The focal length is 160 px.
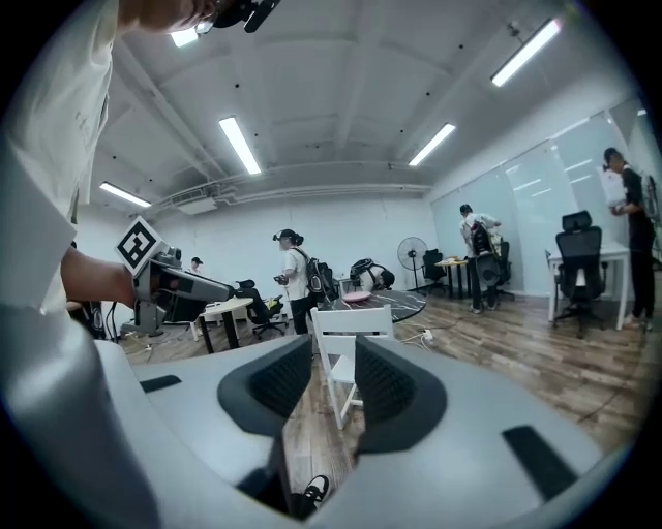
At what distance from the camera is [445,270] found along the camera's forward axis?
10.958 feet

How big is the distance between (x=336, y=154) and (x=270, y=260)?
301.5cm

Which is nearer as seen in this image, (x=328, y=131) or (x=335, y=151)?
(x=328, y=131)

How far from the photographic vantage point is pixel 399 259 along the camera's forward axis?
11.375 ft

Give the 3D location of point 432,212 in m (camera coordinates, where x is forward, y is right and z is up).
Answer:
(3.762, 2.725, 1.370)

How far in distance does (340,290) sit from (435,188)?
141.66 inches

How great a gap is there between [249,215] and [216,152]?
5.263 ft

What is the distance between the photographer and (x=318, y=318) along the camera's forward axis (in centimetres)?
70.6

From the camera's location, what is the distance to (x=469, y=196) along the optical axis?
2.569 m

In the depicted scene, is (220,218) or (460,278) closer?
(460,278)

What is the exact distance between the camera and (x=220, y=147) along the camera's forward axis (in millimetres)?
2173

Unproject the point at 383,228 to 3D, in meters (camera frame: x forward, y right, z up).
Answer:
(3.822, 1.264, 0.848)

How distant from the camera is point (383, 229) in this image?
3.819 meters

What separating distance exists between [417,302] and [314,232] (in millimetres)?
3004

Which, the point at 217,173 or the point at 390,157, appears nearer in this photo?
the point at 217,173

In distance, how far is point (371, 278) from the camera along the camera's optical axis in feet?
7.509

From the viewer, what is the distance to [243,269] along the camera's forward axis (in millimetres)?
3356
